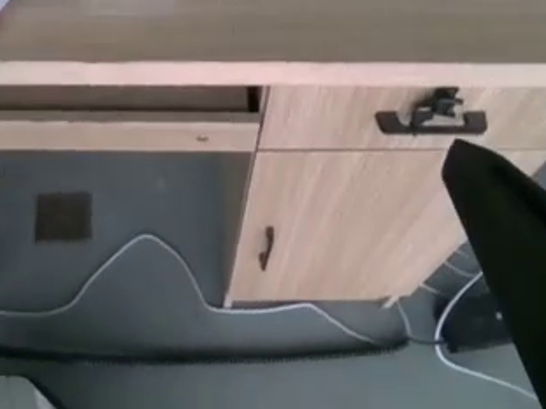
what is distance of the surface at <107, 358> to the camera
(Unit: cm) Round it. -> About 102 cm
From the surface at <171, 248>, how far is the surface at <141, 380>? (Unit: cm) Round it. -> About 27 cm
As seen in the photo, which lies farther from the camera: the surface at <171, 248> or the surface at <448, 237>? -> The surface at <171, 248>
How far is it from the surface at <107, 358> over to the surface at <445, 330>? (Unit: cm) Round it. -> About 64 cm
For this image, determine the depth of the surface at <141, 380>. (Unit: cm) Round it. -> About 101 cm
